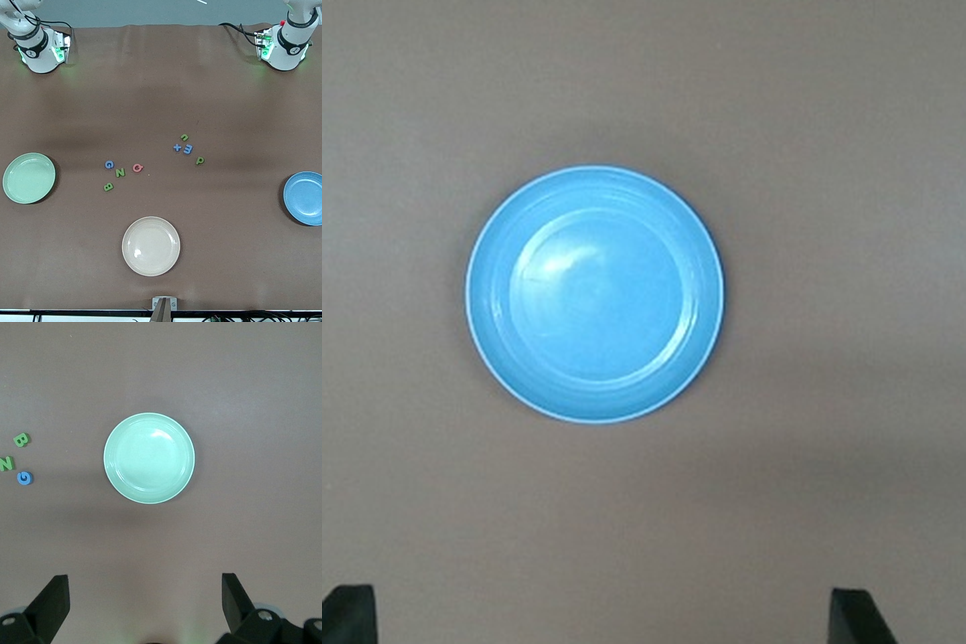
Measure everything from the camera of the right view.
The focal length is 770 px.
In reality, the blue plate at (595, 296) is 20.1 centimetres wide.
